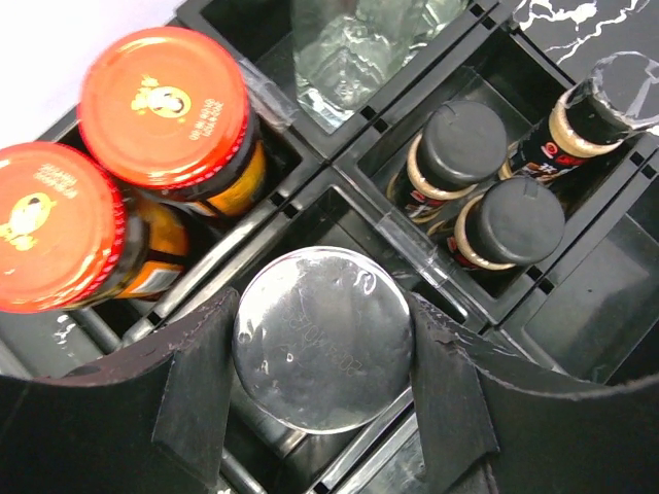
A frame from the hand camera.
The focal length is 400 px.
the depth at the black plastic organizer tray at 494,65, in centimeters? 28.7
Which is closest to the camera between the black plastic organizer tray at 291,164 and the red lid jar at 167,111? red lid jar
